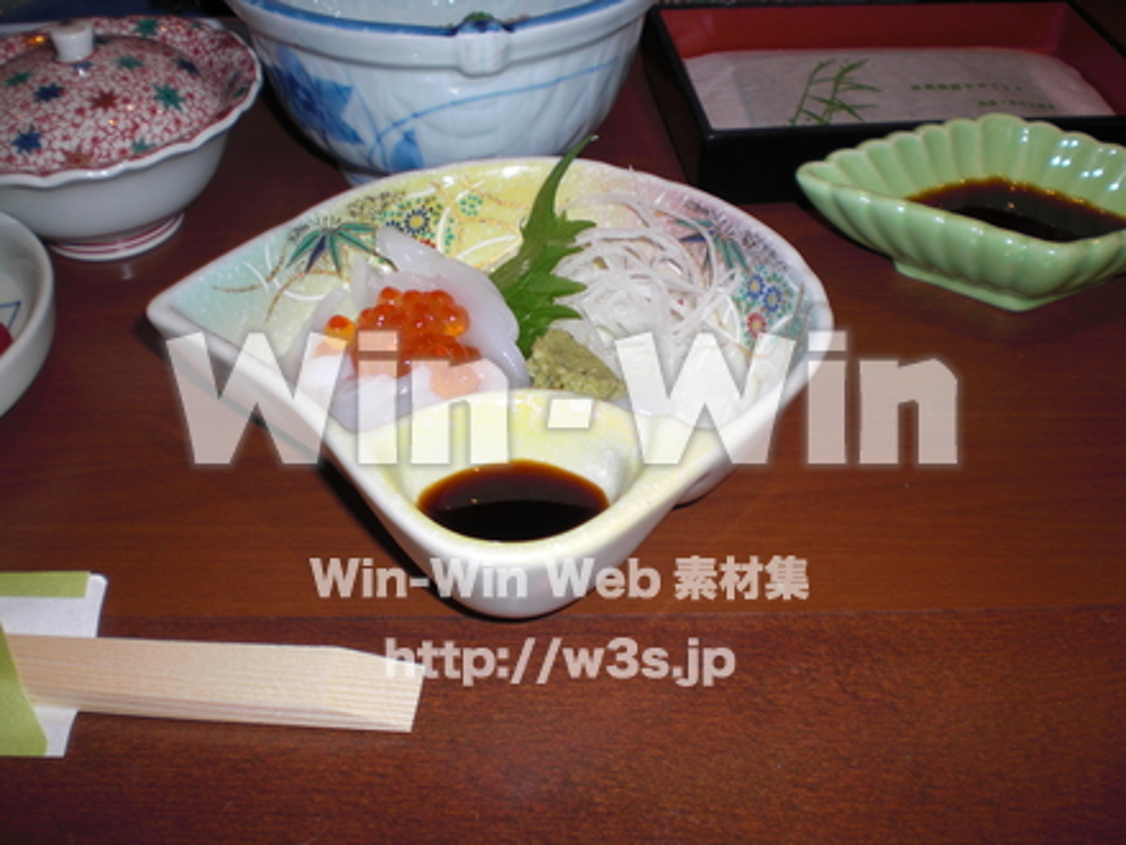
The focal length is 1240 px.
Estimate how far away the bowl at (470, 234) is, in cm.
35.3
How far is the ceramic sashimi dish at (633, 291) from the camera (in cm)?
35.3
